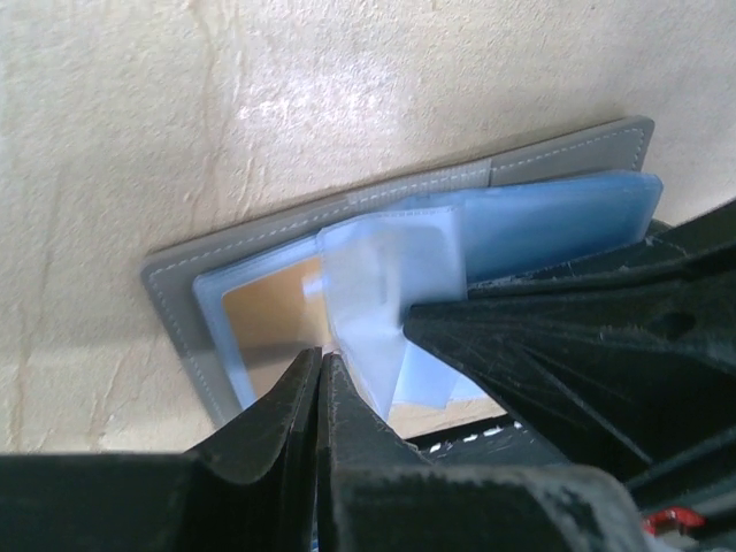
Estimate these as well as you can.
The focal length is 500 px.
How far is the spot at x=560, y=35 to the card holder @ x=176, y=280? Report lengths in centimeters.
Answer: 12.2cm
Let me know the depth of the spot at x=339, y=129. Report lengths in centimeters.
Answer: 12.5cm
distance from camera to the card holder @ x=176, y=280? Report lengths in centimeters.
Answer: 13.0cm
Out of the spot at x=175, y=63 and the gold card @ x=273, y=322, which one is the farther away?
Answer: the gold card @ x=273, y=322
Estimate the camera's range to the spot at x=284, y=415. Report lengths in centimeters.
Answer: 9.4cm
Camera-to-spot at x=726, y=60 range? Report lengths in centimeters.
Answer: 16.3cm
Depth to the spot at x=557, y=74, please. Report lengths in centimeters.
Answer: 14.1cm
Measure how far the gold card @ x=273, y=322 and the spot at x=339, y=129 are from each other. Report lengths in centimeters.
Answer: 6.0cm
